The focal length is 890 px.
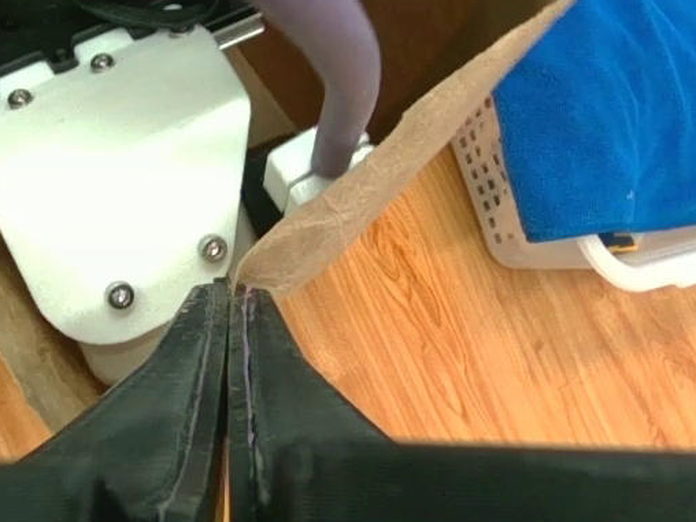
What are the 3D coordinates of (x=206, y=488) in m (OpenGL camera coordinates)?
(-0.014, -0.021, -0.084)

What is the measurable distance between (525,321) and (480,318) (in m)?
0.037

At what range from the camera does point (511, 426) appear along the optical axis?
1.792ft

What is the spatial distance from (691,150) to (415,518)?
54.3 centimetres

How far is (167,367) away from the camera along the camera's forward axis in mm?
106

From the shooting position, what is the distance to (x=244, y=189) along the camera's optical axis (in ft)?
0.566

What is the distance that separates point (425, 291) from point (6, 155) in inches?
15.45

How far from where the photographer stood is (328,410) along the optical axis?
0.094 m

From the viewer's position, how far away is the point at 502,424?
54.3 cm

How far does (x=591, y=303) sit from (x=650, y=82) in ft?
0.545

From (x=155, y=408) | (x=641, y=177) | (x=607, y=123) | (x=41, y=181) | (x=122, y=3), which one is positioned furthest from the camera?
(x=641, y=177)

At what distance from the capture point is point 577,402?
0.583 metres

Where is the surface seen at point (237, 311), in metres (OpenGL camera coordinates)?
(-0.017, -0.007, -0.131)

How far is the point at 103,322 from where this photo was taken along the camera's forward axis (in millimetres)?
162

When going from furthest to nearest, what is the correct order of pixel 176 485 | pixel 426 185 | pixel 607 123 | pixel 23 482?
pixel 426 185, pixel 607 123, pixel 176 485, pixel 23 482

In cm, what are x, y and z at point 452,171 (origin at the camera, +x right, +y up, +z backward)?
(6.5, 5.8, -57.8)

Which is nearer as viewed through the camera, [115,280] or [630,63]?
[115,280]

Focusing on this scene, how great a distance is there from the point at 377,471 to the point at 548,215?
0.430 meters

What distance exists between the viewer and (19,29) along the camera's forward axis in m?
0.192

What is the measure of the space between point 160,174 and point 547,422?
446 millimetres

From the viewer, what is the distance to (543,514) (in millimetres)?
35

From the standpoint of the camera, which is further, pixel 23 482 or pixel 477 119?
pixel 477 119

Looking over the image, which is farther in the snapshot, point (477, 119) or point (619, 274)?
point (477, 119)
